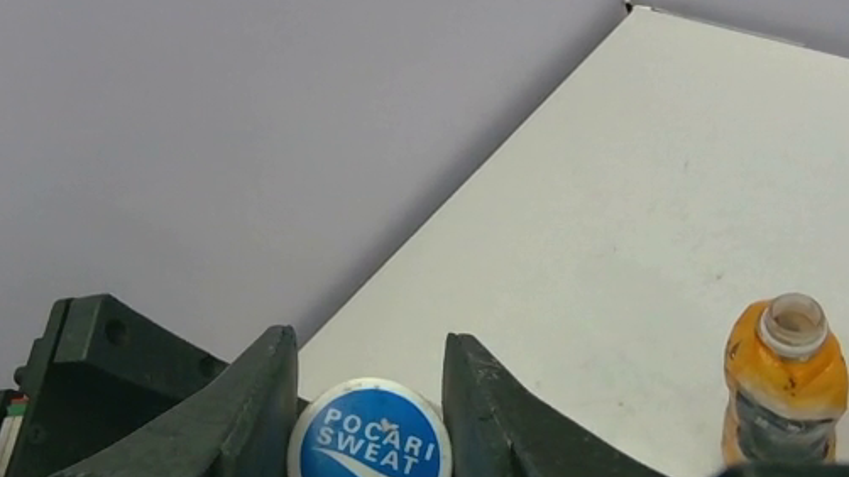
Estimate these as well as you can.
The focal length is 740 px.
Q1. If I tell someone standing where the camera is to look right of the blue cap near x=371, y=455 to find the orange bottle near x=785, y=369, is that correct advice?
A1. yes

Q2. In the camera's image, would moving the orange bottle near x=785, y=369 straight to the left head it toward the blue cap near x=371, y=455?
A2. yes

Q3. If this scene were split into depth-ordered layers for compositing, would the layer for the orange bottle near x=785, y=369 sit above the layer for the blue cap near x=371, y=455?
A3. no

